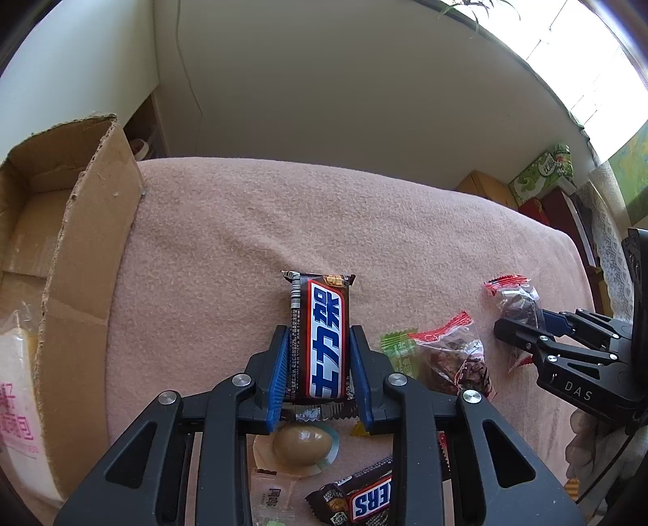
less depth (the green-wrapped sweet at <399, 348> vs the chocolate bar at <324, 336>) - the chocolate bar
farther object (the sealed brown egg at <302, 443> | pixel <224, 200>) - pixel <224, 200>
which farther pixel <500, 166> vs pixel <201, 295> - pixel <500, 166>
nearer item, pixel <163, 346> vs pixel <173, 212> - pixel <163, 346>
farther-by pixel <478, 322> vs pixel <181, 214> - 23 millimeters
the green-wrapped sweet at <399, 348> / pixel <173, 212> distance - 159 millimeters
